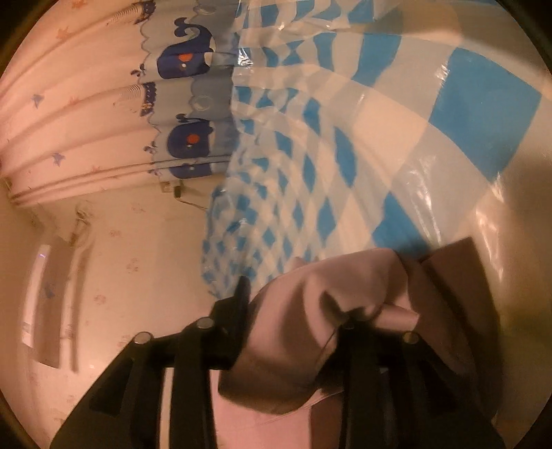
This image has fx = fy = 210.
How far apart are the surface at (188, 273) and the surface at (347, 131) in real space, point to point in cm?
125.3
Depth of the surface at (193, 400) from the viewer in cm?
4.2
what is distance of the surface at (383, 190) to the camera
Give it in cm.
13.8
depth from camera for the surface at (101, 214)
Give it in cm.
127.4
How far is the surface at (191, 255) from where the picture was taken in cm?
127.5
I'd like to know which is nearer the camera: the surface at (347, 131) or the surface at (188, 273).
surface at (347, 131)
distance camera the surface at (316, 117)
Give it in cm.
24.0
